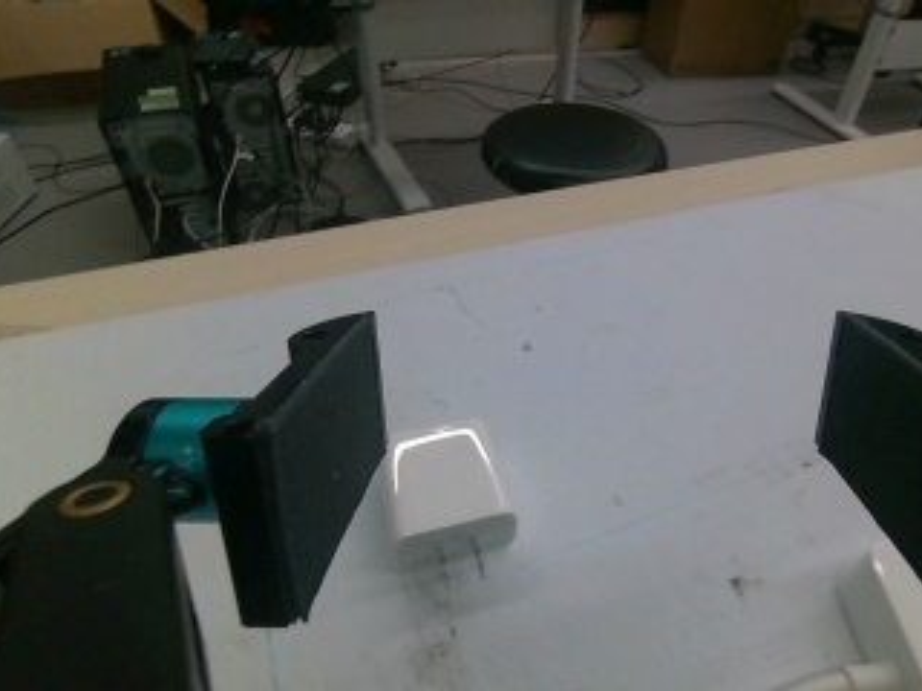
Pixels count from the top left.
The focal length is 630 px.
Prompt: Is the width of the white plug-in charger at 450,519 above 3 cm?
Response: yep

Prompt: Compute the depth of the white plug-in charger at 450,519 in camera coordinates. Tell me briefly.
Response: I'd estimate 23.2 cm.

